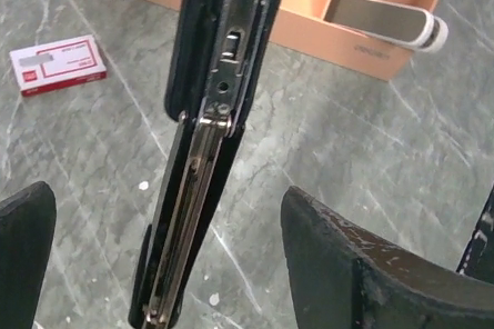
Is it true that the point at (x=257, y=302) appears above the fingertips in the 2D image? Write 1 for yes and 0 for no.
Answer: 0.
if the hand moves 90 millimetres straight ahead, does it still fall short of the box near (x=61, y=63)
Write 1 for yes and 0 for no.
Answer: 1
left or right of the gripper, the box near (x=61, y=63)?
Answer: Hmm, left.
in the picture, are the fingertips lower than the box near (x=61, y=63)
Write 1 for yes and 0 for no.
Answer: 1.
